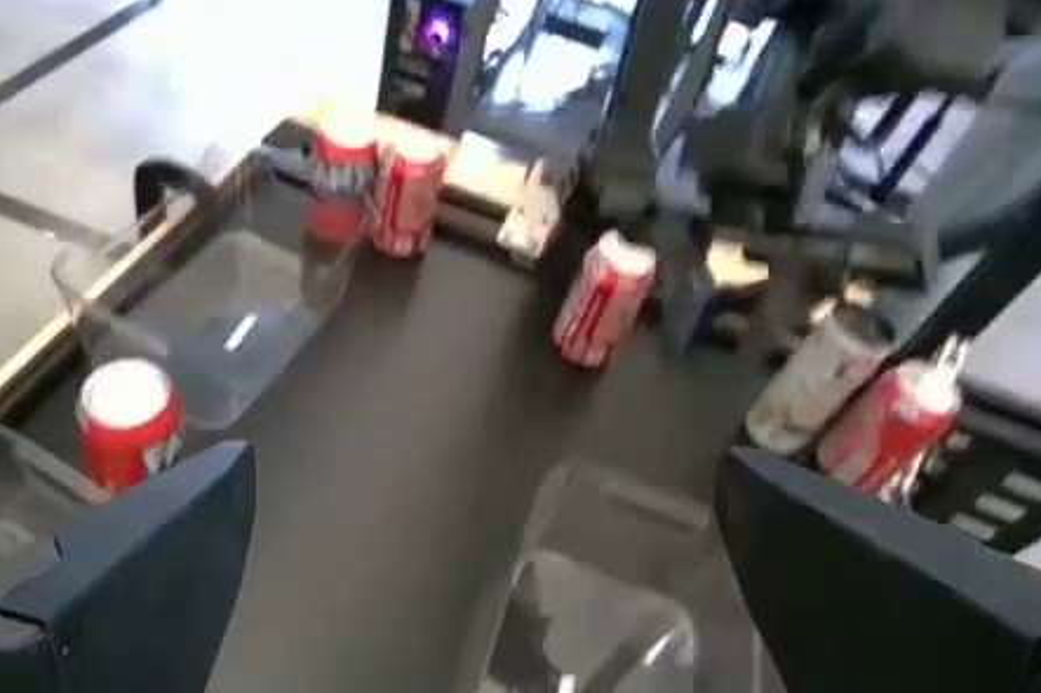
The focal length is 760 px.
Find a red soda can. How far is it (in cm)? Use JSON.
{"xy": [612, 285], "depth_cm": 67.9}
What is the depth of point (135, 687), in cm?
7.3
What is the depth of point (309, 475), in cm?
62.1
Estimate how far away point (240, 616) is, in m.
0.534
